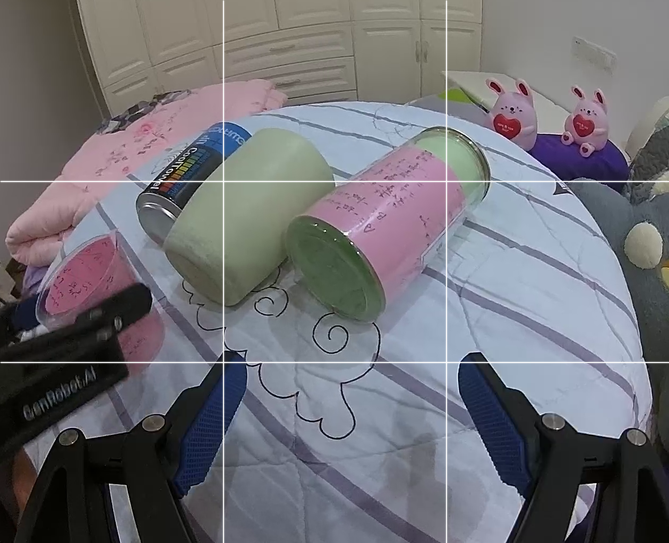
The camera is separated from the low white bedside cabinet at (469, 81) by 122.6 centimeters.
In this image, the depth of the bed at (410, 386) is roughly 14.9 centimeters.
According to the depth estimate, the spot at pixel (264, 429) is 14.3 centimeters from the camera.
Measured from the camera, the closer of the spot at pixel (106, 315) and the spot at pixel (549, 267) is the spot at pixel (106, 315).
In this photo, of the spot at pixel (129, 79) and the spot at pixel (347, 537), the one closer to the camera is the spot at pixel (347, 537).
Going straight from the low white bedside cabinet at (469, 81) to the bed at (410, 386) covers 153.1 centimeters.
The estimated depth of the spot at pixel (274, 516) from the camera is 11.2 centimeters.
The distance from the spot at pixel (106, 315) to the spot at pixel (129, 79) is 210.5 centimeters.
